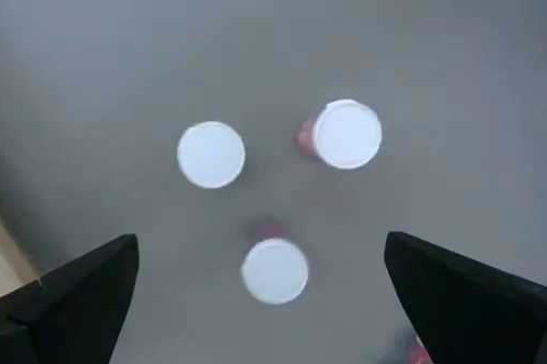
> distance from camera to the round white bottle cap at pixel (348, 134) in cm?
14 centimeters
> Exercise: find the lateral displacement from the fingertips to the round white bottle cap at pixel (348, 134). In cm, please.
3 centimeters right
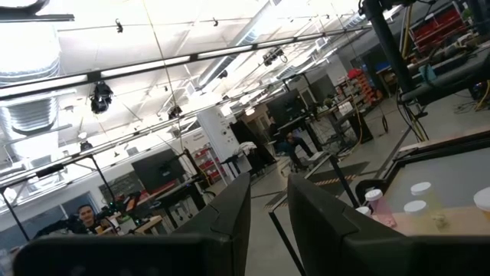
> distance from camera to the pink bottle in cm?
42 centimeters
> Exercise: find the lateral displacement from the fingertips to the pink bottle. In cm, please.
21 centimeters right
